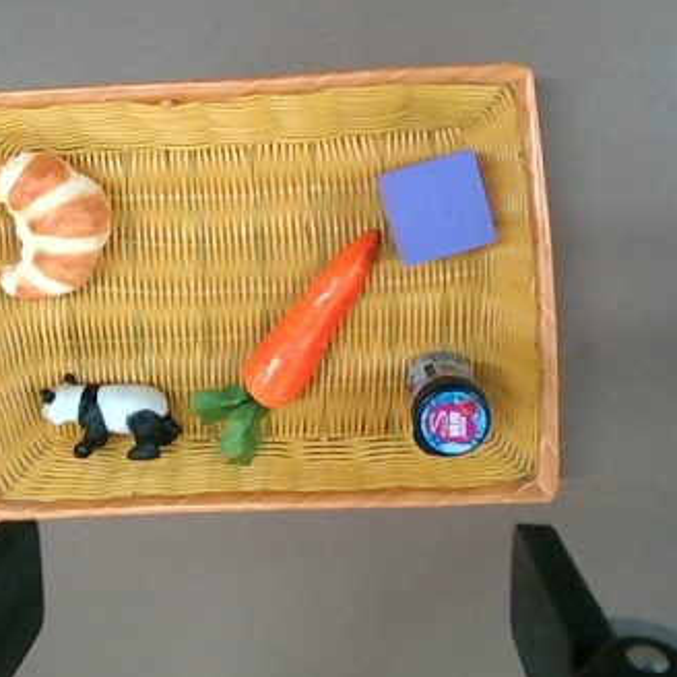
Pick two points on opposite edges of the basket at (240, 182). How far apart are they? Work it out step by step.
True size: about 27.7 cm
Opposite edges: (228, 81), (252, 507)
Apparent size = sqrt((252 - 228)^2 + (507 - 81)^2) = 427 px
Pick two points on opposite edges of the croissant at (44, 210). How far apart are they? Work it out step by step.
True size: about 9.7 cm
Opposite edges: (28, 151), (68, 292)
Apparent size = sqrt((68 - 28)^2 + (292 - 151)^2) = 147 px
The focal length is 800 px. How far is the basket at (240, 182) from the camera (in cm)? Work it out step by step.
Depth = focal length * true size / apparent size = 800 * 27.7 / 427 = 51.9 cm
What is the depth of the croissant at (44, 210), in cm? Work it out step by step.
Depth = focal length * true size / apparent size = 800 * 9.7 / 147 = 52.8 cm
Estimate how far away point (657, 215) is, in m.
0.566
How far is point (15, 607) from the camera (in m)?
0.139
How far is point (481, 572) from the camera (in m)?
0.600
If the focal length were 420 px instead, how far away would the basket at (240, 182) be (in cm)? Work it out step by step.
Depth = focal length * true size / apparent size = 420 * 27.7 / 427 = 27.2 cm
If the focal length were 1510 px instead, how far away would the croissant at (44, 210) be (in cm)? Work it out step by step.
Depth = focal length * true size / apparent size = 1510 * 9.7 / 147 = 99.6 cm
